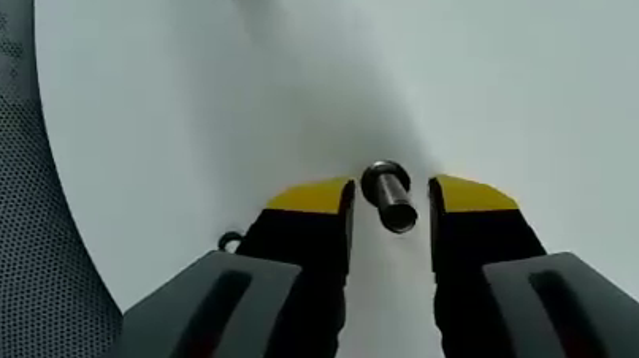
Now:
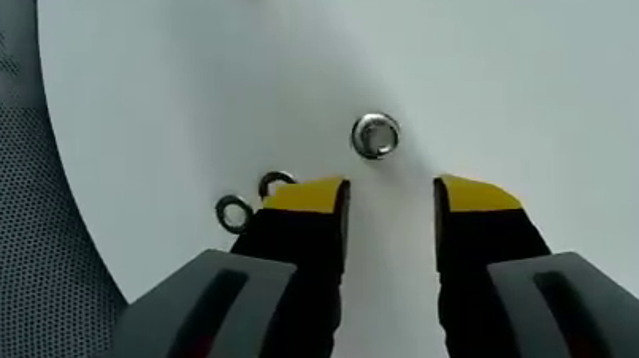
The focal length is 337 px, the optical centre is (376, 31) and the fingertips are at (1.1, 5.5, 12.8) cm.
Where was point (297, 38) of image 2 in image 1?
[309, 68]
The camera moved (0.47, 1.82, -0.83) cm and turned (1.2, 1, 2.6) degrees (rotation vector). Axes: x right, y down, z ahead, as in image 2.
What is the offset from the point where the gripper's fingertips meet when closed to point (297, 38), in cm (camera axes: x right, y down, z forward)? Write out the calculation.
Match in image 1: (309, 68)
Lens distortion: small
Corrected for the turn = (309, 68) rotated by (-1.2, -1, -2.6) degrees = (305, 78)
Parallax in y = 78 - 38 = 40 px
Pixels from centre = 78 - 31 = 47 px
Depth = (focal length * move down - pixels from centre * move ahead) / parallax = (337 * 1.82 - 47 * (-0.83)) / 40 = (613.34 - (-39.01)) / 40 = 652.35 / 40 = 16.3 cm
Right of the camera = (x - centre x) * depth / focal length = (297 - 376) * 16.3 / 337 = -3.8 cm
Down from the camera = (y - centre y) * depth / focal length = (38 - 31) * 16.3 / 337 = 0.3 cm
Offset = (right, down, depth) - fingertips = (-3.8, 0.3, 16.3) - (1.1, 5.5, 12.8) = (-4.9, -5.2, 3.5) cm
If I closed now, would that point be between the fingertips? no
